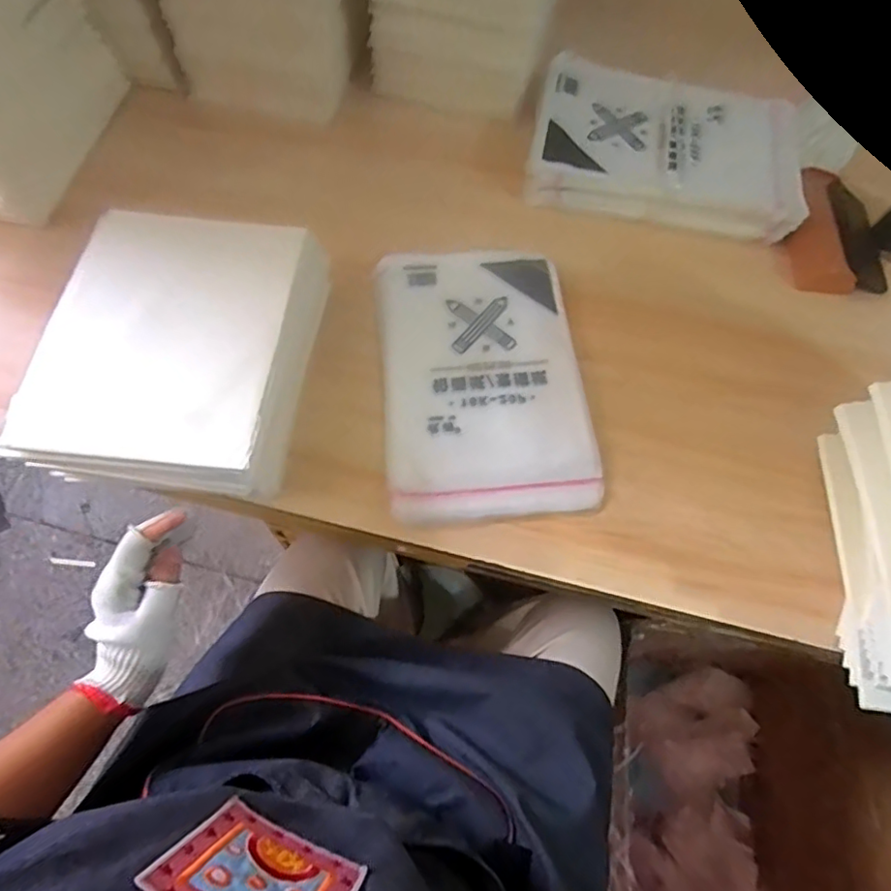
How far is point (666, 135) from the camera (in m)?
0.701
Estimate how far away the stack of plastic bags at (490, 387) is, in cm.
62.3
